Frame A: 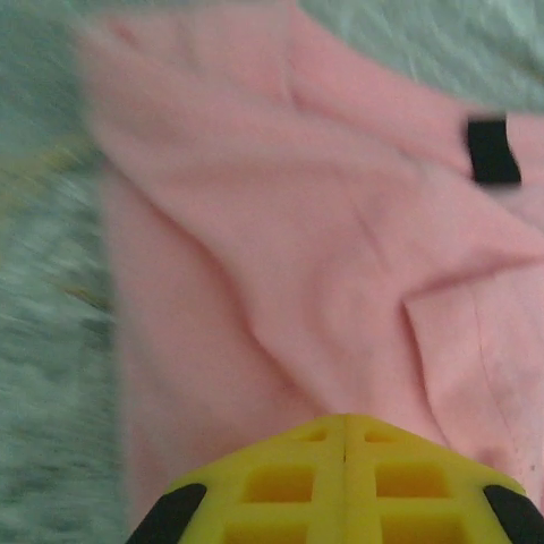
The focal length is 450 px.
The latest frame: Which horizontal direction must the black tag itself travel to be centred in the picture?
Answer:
left
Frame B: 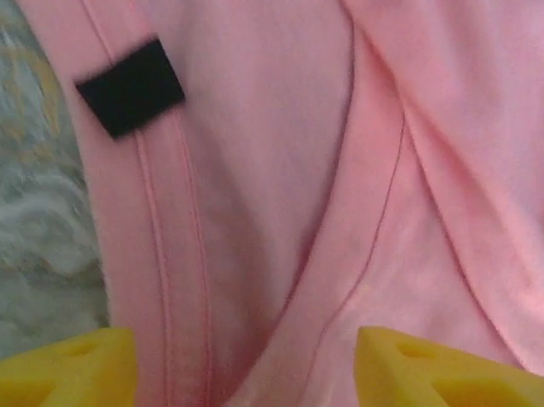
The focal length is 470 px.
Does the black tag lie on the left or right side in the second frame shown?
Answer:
left
